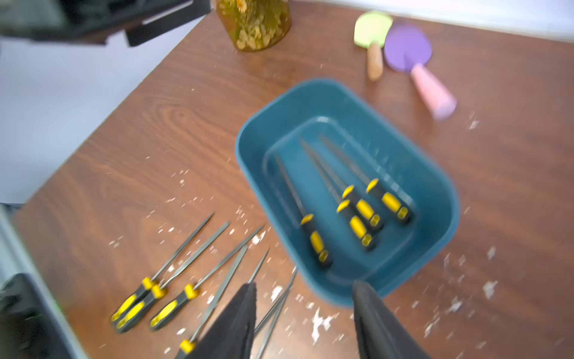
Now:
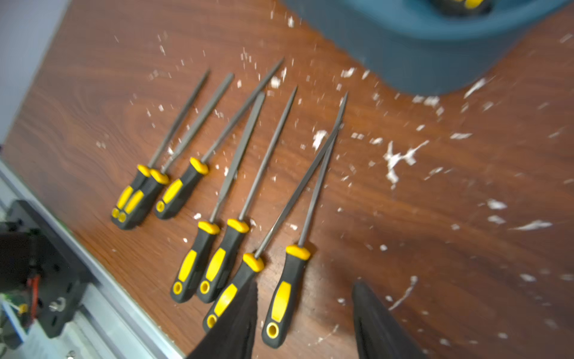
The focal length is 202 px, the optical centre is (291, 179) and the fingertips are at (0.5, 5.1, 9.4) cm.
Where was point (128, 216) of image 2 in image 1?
[126, 323]
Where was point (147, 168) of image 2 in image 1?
[150, 282]
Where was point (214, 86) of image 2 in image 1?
[215, 227]
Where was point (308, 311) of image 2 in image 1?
out of view
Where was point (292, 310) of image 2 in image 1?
out of view
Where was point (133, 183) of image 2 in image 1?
[136, 292]
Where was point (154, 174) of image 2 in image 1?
[155, 289]
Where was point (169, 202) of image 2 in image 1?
[162, 318]
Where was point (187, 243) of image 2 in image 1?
[168, 353]
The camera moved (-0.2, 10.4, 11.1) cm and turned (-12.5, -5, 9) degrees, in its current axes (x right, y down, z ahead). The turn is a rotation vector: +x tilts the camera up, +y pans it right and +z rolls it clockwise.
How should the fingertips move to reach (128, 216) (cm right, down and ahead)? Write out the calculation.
Same point in image 1: (126, 323)
Lens distortion: small, but non-square pixels can throw off triangulation
Estimated depth ≈ 19.9 cm
Right of the camera ≈ -16.2 cm
Down from the camera ≈ 3.4 cm
Offset = (right, down, depth) − fingertips = (-16.2, 3.4, 19.9) − (0.5, 5.1, 9.4) = (-16.7, -1.7, 10.5) cm
Would the fingertips close on that exact spot? no
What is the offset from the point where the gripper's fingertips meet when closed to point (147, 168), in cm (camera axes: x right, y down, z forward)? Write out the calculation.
Same point in image 1: (150, 282)
Lens distortion: small, but non-square pixels can throw off triangulation
Estimated depth ≈ 20.8 cm
Right of the camera ≈ -15.0 cm
Down from the camera ≈ -1.1 cm
Offset = (right, down, depth) − fingertips = (-15.0, -1.1, 20.8) − (0.5, 5.1, 9.4) = (-15.5, -6.2, 11.4) cm
Would the fingertips close on that exact spot? no
